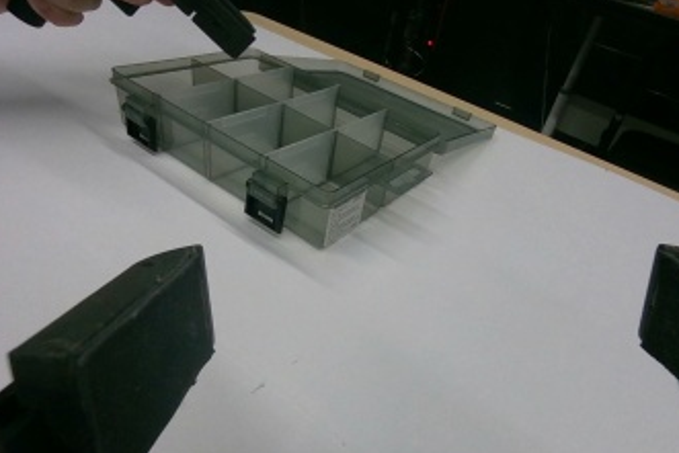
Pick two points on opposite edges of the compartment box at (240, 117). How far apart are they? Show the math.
Actual size ≈ 22.0 cm
Edge pixels: (122, 68), (408, 187)
Apparent size = √((408 − 122)² + (187 − 68)²) = 310 px
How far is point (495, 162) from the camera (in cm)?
42.3
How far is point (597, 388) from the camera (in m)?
0.226
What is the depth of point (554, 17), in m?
1.622
